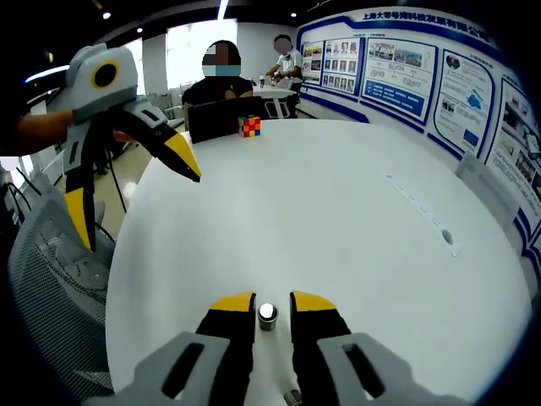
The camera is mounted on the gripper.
How much distance separates the camera from point (363, 84)? Answer in centimeters. Answer in a sentence.
Answer: It's 196.2 centimeters away.
Along the viewing direction, how far away is point (310, 67)? Answer in centimeters. Answer in a sentence.
Answer: I'd estimate 301.5 centimeters.
In terms of depth, which comes first from the camera: point (131, 145) or point (221, 215)? Answer in a sentence.
Answer: The nearer one is point (221, 215).
For this image, determine the depth of point (271, 297). Answer in centimeters. Tell me briefly.
Answer: 17.7 centimeters or so.
